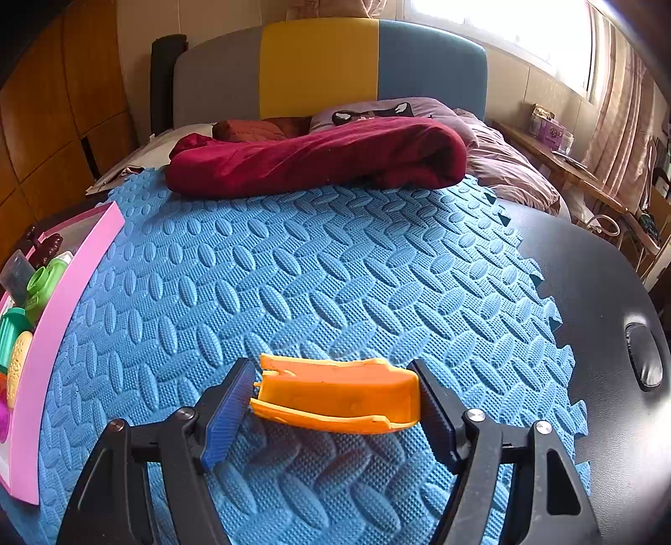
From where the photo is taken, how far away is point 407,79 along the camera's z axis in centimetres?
55.8

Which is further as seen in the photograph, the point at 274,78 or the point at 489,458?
the point at 274,78

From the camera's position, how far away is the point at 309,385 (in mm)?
95

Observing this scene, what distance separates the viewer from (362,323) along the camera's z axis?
0.14 m

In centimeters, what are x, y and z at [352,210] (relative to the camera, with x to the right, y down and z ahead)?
(2.0, -7.1, 21.3)

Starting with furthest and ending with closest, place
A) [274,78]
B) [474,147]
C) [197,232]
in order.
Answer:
[274,78] → [474,147] → [197,232]

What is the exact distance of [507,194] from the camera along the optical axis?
32.0 centimetres

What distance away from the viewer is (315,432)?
0.10 metres

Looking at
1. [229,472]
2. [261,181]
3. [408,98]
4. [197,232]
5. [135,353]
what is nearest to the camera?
[229,472]

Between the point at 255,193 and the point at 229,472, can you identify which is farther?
the point at 255,193

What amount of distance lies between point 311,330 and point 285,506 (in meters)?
0.09

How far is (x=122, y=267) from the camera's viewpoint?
170 millimetres

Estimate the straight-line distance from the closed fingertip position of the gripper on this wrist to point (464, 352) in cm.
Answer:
7.5

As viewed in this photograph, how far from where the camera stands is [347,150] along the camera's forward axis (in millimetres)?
200

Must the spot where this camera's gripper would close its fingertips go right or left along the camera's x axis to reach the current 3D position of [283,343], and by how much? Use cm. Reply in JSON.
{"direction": "left", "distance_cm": 2.6}

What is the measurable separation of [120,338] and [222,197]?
16.1 centimetres

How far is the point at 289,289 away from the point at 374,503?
12.7cm

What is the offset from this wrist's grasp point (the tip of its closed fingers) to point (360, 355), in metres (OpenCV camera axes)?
(0.014, -0.004, 0.000)

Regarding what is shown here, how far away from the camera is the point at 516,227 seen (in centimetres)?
22.1

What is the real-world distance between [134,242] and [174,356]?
14.7 centimetres

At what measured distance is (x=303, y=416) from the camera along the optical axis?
0.09m

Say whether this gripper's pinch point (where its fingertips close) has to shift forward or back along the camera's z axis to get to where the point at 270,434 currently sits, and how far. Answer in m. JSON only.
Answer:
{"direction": "back", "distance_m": 0.027}

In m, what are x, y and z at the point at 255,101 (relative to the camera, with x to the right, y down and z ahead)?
(-0.244, -0.624, 0.645)

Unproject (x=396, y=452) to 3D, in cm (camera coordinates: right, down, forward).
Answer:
(3.0, 7.2, 9.7)

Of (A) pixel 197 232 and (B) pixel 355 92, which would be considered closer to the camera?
(A) pixel 197 232

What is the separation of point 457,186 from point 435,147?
0.321 ft

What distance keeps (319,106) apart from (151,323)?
2.600 feet
